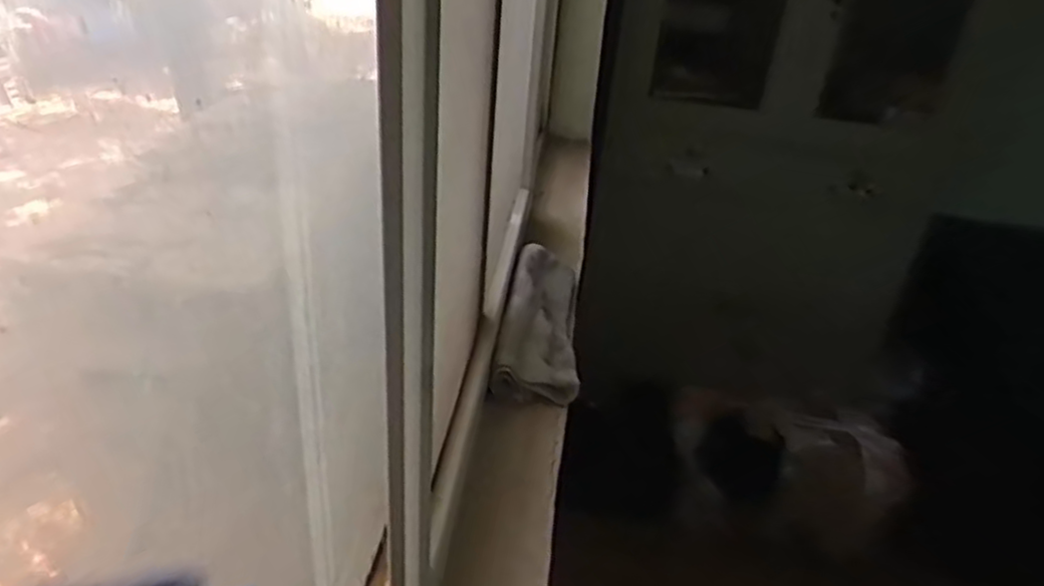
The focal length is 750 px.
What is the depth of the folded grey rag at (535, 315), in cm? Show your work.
Endpoints: (544, 246), (527, 402)
Physical span ≈ 22.1 cm
Span in the image = √((544 − 527)² + (402 − 246)²) = 157 px
Distance = focal length × physical span / span in the image = 750 × 22.1 / 157 = 105.6 cm
